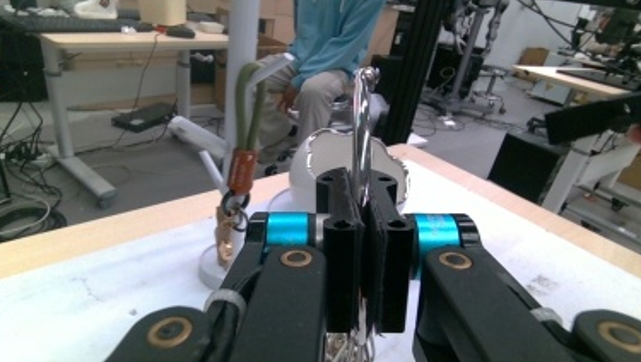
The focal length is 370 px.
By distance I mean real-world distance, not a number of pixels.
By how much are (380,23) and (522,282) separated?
336.4 centimetres

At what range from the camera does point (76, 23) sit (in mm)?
1251

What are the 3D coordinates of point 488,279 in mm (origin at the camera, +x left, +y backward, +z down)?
(-30, -65, 17)

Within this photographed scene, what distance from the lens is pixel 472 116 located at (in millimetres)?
3612

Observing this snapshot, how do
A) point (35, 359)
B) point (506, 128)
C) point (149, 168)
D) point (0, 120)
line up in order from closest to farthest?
point (35, 359), point (149, 168), point (0, 120), point (506, 128)

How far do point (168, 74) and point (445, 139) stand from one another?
6.690 ft

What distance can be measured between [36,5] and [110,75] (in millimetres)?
359

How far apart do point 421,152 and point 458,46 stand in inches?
126.54

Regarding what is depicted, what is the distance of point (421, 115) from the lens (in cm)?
335.0

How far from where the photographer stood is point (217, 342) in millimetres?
56

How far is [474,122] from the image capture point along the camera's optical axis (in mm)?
3461

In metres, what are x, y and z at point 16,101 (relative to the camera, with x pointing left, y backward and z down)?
(1.804, -2.164, -0.471)

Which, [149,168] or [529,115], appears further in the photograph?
[529,115]

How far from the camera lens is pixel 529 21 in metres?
4.348

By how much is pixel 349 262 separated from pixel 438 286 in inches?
0.84

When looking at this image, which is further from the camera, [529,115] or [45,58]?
[529,115]

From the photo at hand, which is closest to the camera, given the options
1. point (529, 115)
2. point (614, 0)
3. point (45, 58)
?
point (614, 0)

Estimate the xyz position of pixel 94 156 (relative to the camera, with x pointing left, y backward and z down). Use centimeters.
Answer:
(110.2, -179.2, -12.1)

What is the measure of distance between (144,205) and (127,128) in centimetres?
80.1

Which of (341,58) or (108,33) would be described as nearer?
(108,33)

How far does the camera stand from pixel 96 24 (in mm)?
1286

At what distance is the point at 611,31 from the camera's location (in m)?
2.422

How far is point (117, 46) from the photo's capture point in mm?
1192
